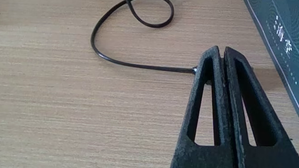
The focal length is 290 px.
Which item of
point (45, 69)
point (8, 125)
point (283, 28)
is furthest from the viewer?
point (45, 69)

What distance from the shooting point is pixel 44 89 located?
12.36 inches

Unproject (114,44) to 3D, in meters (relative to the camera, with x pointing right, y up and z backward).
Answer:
(-0.039, 0.047, -0.346)

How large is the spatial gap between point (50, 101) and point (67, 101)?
0.055 feet

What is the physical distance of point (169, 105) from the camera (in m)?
0.28

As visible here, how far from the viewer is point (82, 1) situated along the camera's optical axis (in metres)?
0.41

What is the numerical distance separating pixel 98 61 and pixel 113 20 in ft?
0.23

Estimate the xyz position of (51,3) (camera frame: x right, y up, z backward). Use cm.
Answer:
(-13.1, 11.0, -41.3)

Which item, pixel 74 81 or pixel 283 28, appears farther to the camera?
pixel 74 81

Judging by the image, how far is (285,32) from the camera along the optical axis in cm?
25.3

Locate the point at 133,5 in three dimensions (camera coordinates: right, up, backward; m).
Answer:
(-0.020, 0.106, -0.392)

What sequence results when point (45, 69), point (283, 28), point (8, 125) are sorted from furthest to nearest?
point (45, 69)
point (8, 125)
point (283, 28)

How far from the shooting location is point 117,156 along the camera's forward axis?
0.834ft

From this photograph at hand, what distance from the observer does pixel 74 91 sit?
308mm

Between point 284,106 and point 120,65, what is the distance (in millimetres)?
177

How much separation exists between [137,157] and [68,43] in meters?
0.17

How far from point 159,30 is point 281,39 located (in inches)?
5.83

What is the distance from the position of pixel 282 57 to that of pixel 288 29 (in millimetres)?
33

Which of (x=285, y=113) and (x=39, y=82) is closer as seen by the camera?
(x=285, y=113)

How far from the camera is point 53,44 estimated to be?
1.174 feet

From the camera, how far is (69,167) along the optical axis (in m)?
0.25

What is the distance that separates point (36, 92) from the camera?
313 millimetres
